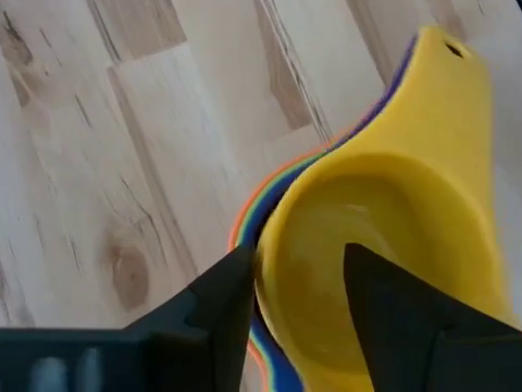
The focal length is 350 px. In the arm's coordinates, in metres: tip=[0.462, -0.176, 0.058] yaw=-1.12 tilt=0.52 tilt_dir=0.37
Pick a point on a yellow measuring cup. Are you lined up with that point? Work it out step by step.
Yellow measuring cup: pixel (392, 195)
Spot straight below the gripper: (303, 260)
Gap right in the image: about 0.029 m
Gap up in the image: about 0.020 m
Image right, in the arm's axes = (cos(yaw), sin(yaw)) = (cos(-1.12), sin(-1.12)) = (0.436, -0.900)
Image up, in the arm's axes = (-sin(yaw), cos(yaw)) = (0.900, 0.436)
Move = gap right * image right + gap up * image up = 0.029 * (0.436, -0.900) + 0.020 * (0.900, 0.436) = (0.031, -0.017) m
Target = tip + move = (0.462, -0.176) + (0.031, -0.017) = (0.493, -0.193) m
Length of the move = sqrt(0.031^2 + (-0.017)^2) = 0.035 m
Lined up (within 0.02 m)? 0.035 >= 0.02, so no
